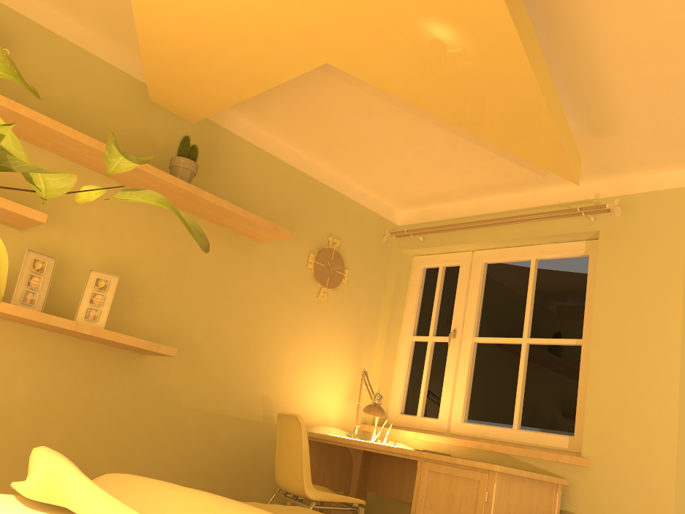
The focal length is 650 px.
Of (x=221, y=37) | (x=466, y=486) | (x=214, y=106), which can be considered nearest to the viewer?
(x=221, y=37)

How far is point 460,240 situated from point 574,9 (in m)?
2.08

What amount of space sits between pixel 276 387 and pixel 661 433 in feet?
6.88

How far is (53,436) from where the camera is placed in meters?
2.99

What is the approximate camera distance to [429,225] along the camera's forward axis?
461 centimetres

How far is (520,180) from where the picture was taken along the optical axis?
12.9 ft

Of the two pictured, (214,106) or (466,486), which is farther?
(214,106)

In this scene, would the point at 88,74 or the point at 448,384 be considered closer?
the point at 88,74

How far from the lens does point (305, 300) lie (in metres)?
4.13

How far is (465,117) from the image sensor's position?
288cm

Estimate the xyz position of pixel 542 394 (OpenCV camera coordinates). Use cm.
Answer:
(116, 80, 376)

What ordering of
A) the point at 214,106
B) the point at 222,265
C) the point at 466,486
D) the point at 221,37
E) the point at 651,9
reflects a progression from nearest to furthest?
the point at 651,9 < the point at 221,37 < the point at 466,486 < the point at 214,106 < the point at 222,265

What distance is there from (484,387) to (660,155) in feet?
5.56

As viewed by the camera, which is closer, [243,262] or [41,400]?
[41,400]

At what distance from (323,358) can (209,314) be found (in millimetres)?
910

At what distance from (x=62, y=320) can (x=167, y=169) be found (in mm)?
1072

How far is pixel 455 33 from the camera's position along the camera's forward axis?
2.34 m

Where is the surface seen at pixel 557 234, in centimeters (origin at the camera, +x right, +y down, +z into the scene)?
(128, -14, 386)

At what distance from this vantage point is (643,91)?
9.38 ft

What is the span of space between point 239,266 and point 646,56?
234cm

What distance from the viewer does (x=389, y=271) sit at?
4.71 meters

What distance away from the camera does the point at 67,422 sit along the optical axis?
120 inches

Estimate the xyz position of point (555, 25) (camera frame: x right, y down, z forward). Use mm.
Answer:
(842, -917, 2557)
